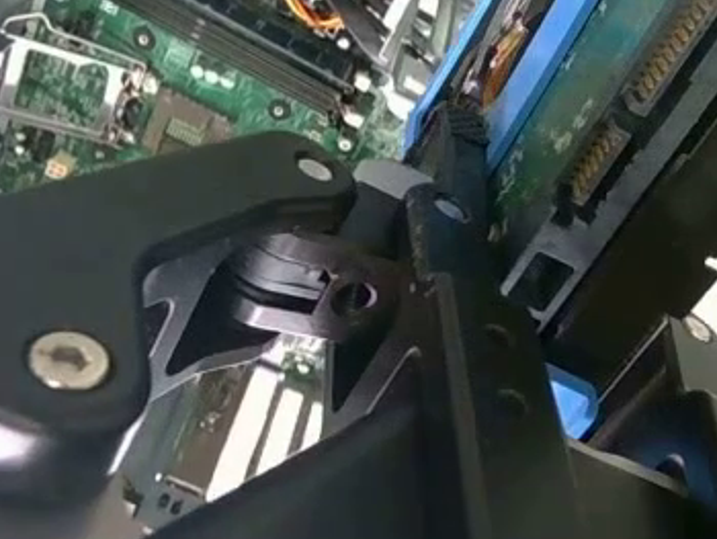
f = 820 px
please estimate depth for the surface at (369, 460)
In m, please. 0.076 m
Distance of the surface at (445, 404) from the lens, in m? 0.078 m
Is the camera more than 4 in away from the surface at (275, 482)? No
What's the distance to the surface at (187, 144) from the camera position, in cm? 46.1 cm
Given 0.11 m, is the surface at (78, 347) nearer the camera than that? Yes
